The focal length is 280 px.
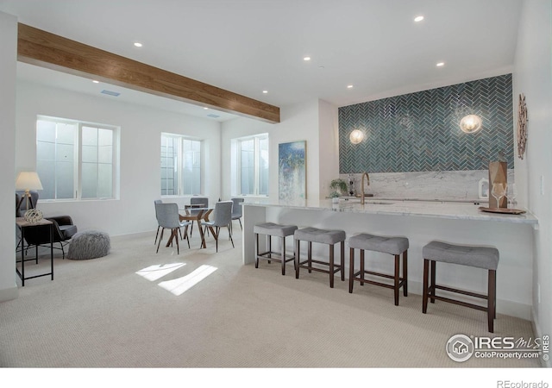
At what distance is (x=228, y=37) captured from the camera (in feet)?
10.9

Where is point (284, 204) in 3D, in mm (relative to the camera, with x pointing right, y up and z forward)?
(100, -132, 3473)

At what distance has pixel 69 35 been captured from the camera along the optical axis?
3.27 m

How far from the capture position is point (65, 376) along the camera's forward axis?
156 cm

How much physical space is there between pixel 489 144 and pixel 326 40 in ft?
10.4

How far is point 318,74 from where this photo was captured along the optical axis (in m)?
4.48

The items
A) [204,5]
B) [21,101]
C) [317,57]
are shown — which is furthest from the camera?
[21,101]

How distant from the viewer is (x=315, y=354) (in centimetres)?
194

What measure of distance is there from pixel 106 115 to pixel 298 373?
629 cm

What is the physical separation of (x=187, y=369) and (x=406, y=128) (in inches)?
204

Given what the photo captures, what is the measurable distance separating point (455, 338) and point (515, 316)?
784mm

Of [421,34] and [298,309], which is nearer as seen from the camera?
[298,309]

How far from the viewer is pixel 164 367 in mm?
1792

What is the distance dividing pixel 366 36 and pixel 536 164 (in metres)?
2.21

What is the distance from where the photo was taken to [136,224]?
6.49 metres

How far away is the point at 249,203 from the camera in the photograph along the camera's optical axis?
4.05 m

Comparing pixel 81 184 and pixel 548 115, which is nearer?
pixel 548 115

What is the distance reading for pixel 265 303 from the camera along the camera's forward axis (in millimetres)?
2826

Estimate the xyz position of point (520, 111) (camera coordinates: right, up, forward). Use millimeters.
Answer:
(2566, 864, 2977)

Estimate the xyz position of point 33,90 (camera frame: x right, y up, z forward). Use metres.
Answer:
(-4.33, 1.84, 5.06)

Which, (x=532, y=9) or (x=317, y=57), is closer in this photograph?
(x=532, y=9)

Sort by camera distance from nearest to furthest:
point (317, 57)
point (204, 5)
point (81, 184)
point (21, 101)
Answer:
point (204, 5) → point (317, 57) → point (21, 101) → point (81, 184)

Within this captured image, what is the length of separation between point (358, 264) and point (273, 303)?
4.09 ft
